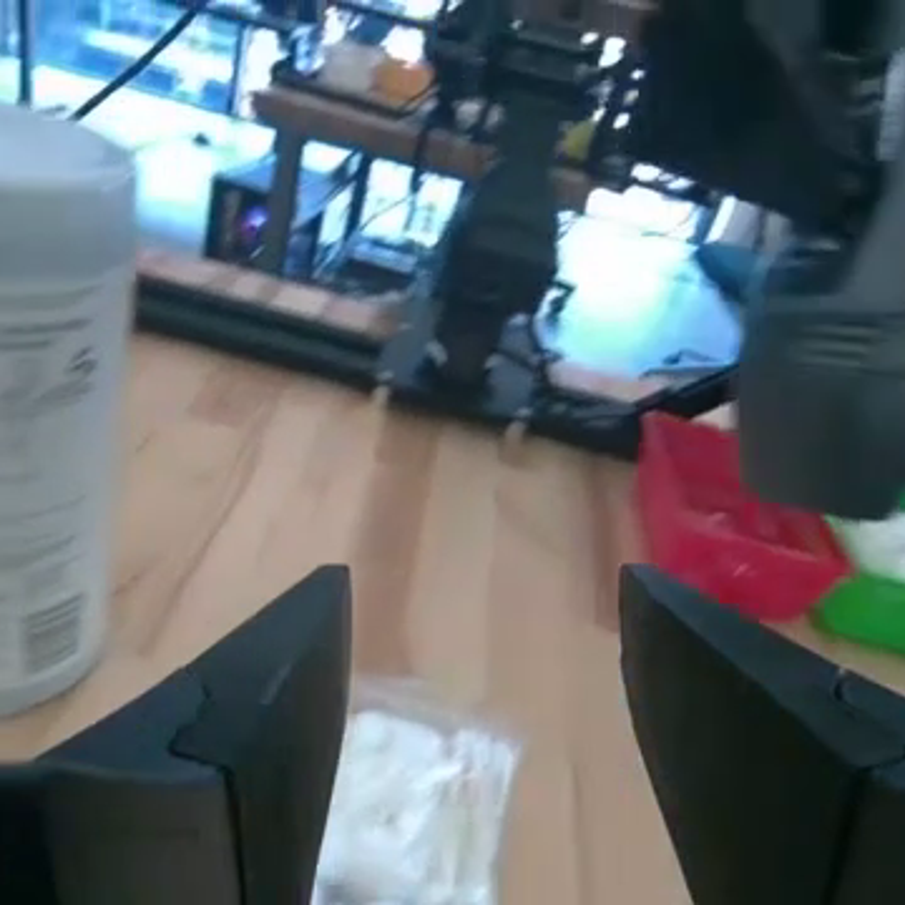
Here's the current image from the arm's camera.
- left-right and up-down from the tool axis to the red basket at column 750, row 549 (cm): 18.2 right / 15.7 down
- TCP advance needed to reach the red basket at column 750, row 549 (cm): 33.6
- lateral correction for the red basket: right
